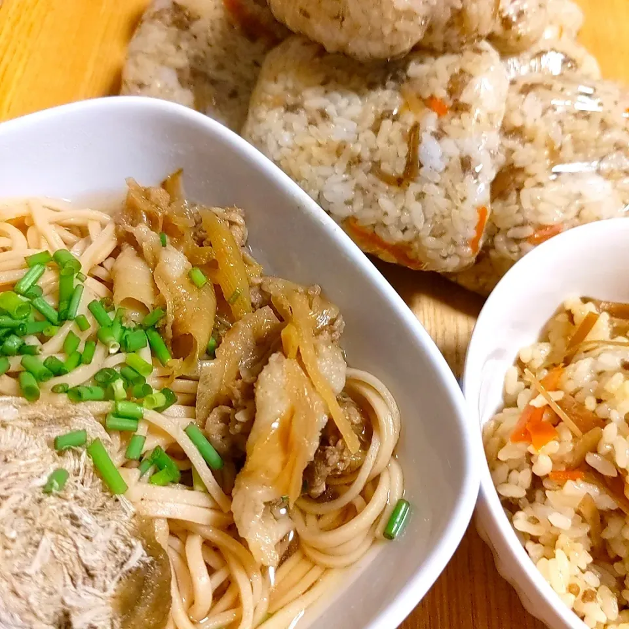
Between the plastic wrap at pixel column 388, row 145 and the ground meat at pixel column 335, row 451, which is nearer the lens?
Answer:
ground meat
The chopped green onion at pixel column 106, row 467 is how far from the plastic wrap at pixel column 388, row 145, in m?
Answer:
0.137
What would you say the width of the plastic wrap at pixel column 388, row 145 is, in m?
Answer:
0.085
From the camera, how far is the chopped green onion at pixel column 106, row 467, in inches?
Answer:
9.7
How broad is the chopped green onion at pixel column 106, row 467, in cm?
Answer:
0.4
